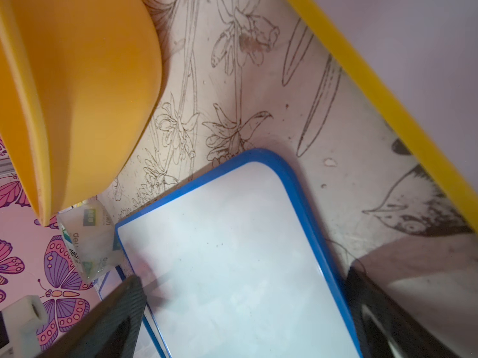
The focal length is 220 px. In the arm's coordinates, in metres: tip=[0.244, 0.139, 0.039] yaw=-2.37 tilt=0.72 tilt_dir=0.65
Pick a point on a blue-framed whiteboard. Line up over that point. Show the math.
Blue-framed whiteboard: at (226, 250)
Going straight down, the gripper lands at: (283, 247)
Offset right in the picture ≈ -0.043 m
Offset up in the picture ≈ -0.027 m
Picture right, in the arm's axes = (cos(yaw), sin(yaw)) = (cos(-2.37), sin(-2.37)) = (-0.717, -0.697)
Picture up, in the arm's axes = (-sin(yaw), cos(yaw)) = (0.697, -0.717)
Move = offset right × picture right + offset up × picture up = -0.043 × (-0.717, -0.697) + (-0.027) × (0.697, -0.717) = (0.012, 0.049) m
Target = tip + move = (0.244, 0.139) + (0.012, 0.049) = (0.256, 0.188) m
Length of the move = √(0.012² + 0.049²) = 0.050 m
Lined up before moving (within 0.02 m)? 0.050 ≥ 0.02, so no
